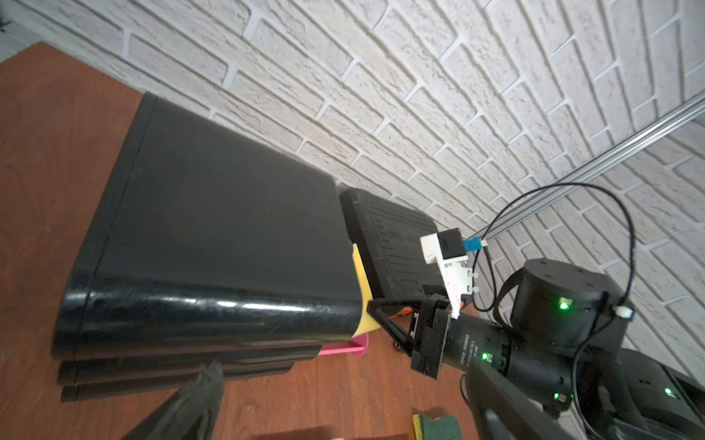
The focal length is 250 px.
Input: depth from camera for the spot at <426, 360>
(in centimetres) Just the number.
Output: 28.0
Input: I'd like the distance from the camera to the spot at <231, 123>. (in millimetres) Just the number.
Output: 505
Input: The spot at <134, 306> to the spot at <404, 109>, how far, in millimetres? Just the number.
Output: 546
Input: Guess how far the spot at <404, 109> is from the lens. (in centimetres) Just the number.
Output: 53.7
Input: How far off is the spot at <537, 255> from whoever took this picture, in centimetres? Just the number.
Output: 76.5
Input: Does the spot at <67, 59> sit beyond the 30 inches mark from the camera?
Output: No
